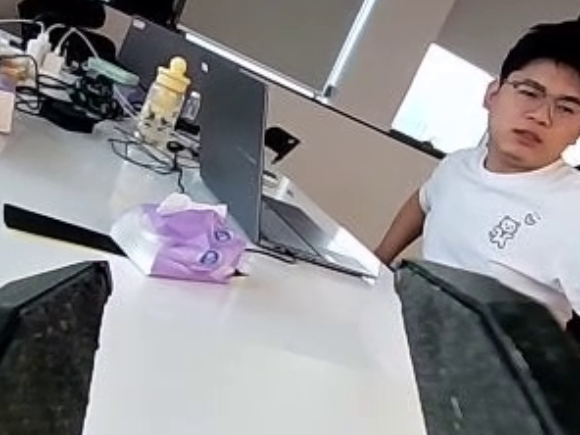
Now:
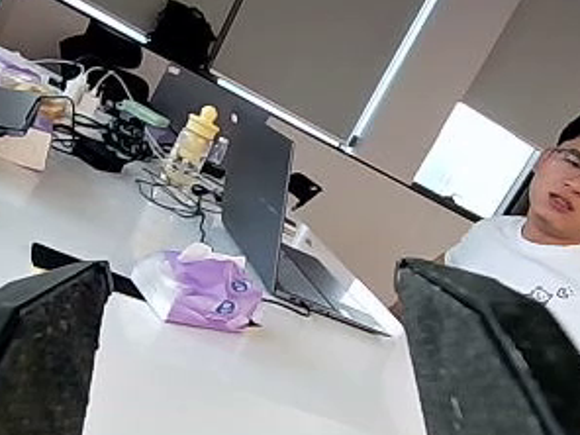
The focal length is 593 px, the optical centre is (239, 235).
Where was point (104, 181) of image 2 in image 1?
[75, 141]
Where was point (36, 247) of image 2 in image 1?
[8, 209]
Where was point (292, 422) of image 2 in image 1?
[284, 365]
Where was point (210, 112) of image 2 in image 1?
[180, 64]
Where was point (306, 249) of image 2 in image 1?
[289, 200]
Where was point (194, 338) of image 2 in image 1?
[180, 290]
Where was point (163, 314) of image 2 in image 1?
[146, 268]
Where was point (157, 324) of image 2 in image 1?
[141, 279]
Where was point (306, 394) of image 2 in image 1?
[296, 338]
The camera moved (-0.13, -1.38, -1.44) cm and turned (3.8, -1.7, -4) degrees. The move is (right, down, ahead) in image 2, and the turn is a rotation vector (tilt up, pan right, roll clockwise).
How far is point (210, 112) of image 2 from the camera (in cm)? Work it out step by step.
Match in image 1: (180, 64)
Lens distortion: small
Corrected for the turn = (180, 64) rotated by (-3.8, 1.7, 4) degrees = (209, 103)
Parallax in y = 103 − 112 = -9 px, too small to triangulate
Depth by eye ≈ 125.3 cm
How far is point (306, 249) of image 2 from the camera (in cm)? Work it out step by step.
Match in image 1: (289, 200)
Lens distortion: small
Corrected for the turn = (289, 200) rotated by (-3.8, 1.7, 4) degrees = (308, 243)
Parallax in y = 243 − 249 = -6 px, too small to triangulate
Depth by eye ≈ 128.5 cm
